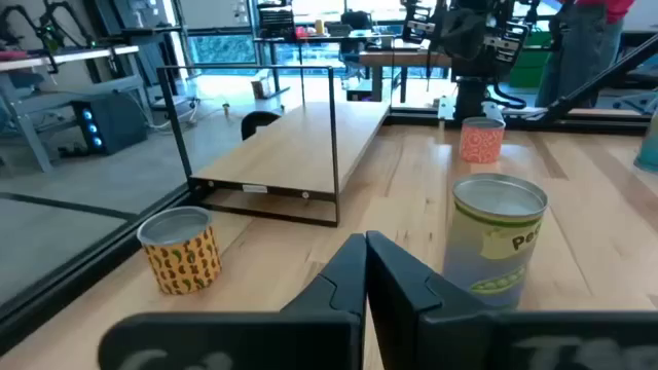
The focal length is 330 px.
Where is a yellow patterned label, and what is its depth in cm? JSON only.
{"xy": [508, 242], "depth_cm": 22.6}
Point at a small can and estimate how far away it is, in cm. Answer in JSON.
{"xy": [501, 201], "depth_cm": 23.5}
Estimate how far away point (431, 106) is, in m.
0.789
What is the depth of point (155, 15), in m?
3.819
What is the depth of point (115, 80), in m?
3.126
